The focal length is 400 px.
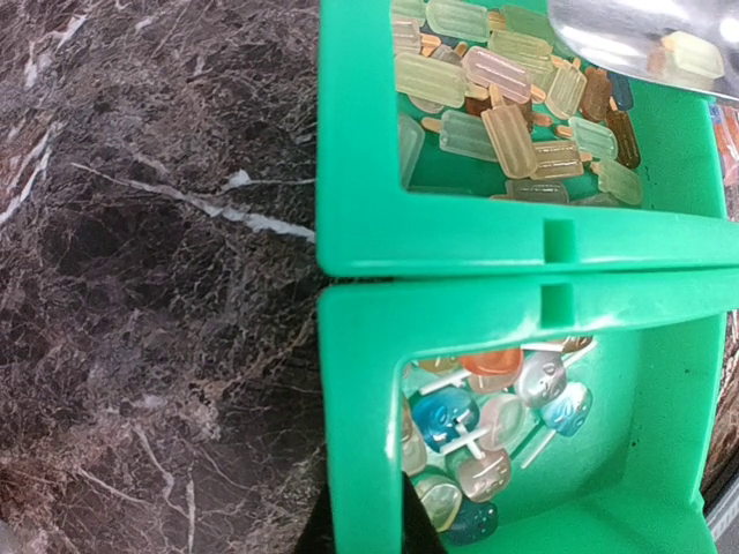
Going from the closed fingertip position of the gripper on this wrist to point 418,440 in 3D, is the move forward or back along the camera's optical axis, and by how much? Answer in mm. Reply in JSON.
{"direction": "forward", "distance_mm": 31}

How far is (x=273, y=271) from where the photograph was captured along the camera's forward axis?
15.3 cm

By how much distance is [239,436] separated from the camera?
6.02 inches

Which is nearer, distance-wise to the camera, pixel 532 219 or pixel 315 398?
pixel 532 219

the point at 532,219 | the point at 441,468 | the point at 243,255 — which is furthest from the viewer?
the point at 243,255

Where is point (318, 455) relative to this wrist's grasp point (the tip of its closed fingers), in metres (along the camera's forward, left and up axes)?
(0.067, 0.020, -0.022)

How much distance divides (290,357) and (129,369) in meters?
0.070

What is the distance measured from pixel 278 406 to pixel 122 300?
78mm

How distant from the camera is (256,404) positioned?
15.4cm

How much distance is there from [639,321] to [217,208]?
0.143 metres

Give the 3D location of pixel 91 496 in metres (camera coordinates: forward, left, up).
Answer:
(0.141, 0.129, -0.105)

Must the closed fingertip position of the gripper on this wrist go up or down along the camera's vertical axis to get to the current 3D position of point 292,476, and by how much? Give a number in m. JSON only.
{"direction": "down", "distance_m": 0.032}

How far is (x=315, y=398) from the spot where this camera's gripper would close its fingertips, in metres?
0.069

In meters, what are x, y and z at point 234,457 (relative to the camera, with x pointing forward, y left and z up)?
(0.153, 0.053, -0.077)

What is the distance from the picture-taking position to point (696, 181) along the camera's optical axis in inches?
4.71

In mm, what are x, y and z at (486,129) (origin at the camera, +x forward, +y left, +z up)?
(126, -44, 52)

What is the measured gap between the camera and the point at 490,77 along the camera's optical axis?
0.408 ft

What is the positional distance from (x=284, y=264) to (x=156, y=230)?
5.5 centimetres

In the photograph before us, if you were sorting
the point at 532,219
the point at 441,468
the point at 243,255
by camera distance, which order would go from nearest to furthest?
1. the point at 532,219
2. the point at 441,468
3. the point at 243,255

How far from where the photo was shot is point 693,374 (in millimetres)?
123

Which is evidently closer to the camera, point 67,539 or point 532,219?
point 532,219

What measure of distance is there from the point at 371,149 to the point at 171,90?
0.139 m

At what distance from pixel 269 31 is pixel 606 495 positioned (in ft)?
0.866

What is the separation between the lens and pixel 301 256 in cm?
15.5

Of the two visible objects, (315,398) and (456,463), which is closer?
(456,463)

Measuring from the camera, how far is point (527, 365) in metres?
0.132

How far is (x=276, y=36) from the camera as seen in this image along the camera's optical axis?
14.8 centimetres
